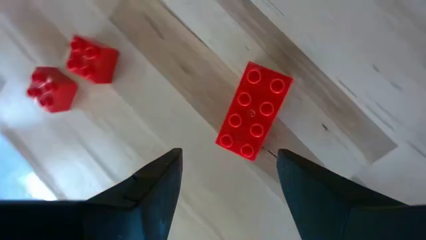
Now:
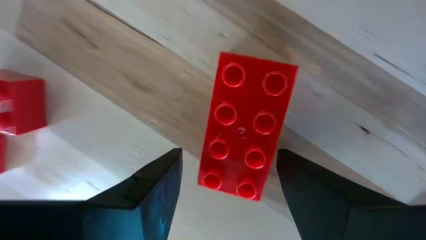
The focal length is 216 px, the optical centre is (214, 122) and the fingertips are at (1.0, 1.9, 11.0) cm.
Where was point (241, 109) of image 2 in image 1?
[254, 97]
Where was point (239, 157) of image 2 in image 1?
[247, 128]
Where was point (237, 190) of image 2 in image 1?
[241, 150]
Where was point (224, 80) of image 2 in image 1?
[248, 78]
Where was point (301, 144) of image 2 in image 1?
[284, 130]
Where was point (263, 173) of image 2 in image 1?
[260, 140]
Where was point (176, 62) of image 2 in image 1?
[213, 58]
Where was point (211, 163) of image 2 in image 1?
[228, 128]
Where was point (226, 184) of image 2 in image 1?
[234, 145]
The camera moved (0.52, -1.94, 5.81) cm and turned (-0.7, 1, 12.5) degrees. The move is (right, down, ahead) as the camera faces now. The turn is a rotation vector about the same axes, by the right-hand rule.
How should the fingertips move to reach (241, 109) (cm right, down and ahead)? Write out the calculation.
Match in image 1: (254, 97)
Lens distortion: small
Without the rotation = (254, 97) rotated by (0.7, -1, -12.5) degrees = (244, 87)
Parallax in y = 87 - 109 = -22 px
Pixels from centre = 87 - 122 = -35 px
Depth = (focal length × move down - pixels from centre × move ahead) / parallax = (216 × (-1.94) - (-35) × 5.81) / (-22) = (-419.04 - (-203.35)) / (-22) = -215.69 / (-22) = 9.8 cm
Right of the camera = (x - centre x) × depth / focal length = (241 - 214) × 9.8 / 216 = 1.2 cm
Down from the camera = (y - centre y) × depth / focal length = (109 - 122) × 9.8 / 216 = -0.6 cm
From the fingertips = (right, down, depth) - fingertips = (1.2, -0.6, 9.8) - (1.0, 1.9, 11.0) = (0.2, -2.5, -1.2) cm
Between the fingers? no
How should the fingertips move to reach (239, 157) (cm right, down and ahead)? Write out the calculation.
Match in image 1: (247, 128)
Lens distortion: small
Without the rotation = (247, 128) rotated by (0.7, -1, -12.5) degrees = (243, 119)
Parallax in y = 119 - 157 = -38 px
Pixels from centre = 119 - 122 = -3 px
Depth = (focal length × move down - pixels from centre × move ahead) / parallax = (216 × (-1.94) - (-3) × 5.81) / (-38) = (-419.04 - (-17.43)) / (-38) = -401.61 / (-38) = 10.6 cm
Right of the camera = (x - centre x) × depth / focal length = (239 - 214) × 10.6 / 216 = 1.2 cm
Down from the camera = (y - centre y) × depth / focal length = (157 - 122) × 10.6 / 216 = 1.7 cm
From the fingertips = (right, down, depth) - fingertips = (1.2, 1.7, 10.6) - (1.0, 1.9, 11.0) = (0.2, -0.2, -0.4) cm
Between the fingers? yes
